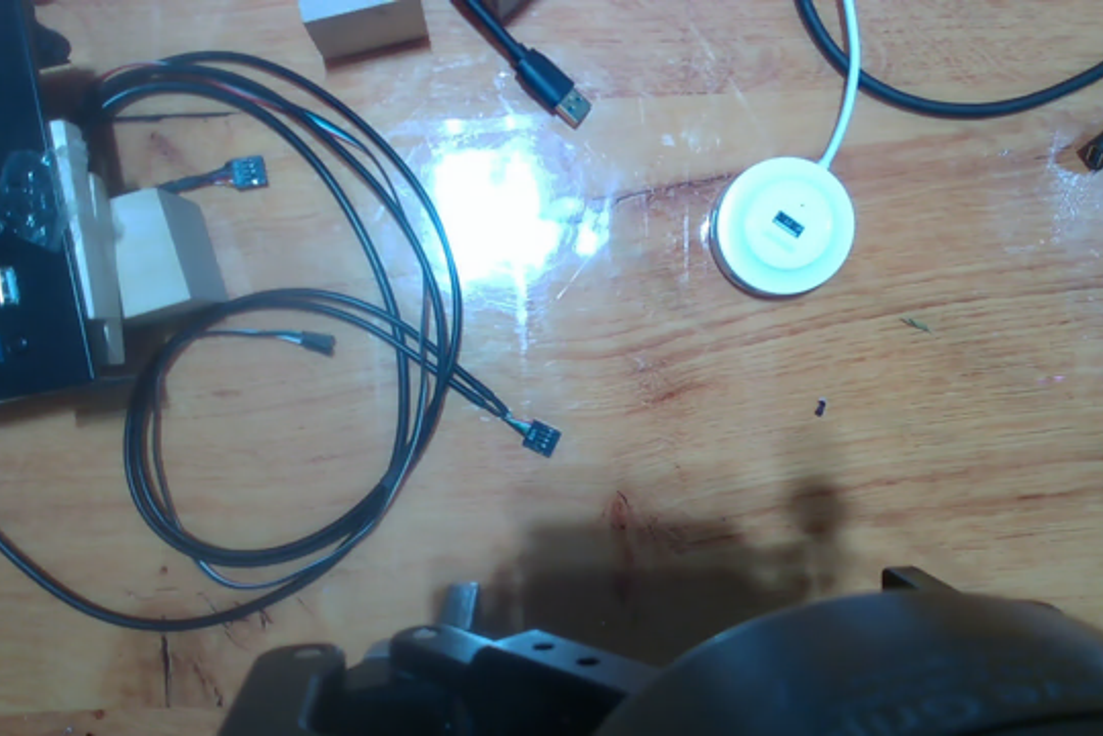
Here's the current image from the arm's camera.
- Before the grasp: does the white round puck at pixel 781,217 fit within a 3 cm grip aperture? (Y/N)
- N
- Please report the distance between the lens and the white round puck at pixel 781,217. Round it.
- The estimated depth of the white round puck at pixel 781,217 from the camera is 40 cm.
